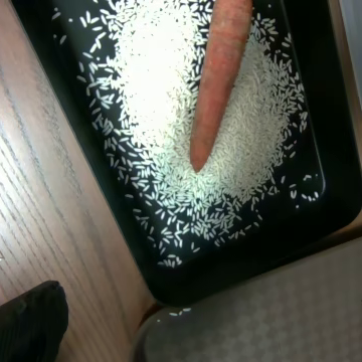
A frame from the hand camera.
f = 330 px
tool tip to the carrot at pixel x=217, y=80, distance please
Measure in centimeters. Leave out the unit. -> 17
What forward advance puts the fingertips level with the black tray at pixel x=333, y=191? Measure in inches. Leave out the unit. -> 8
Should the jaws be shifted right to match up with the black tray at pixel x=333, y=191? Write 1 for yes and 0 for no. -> 1
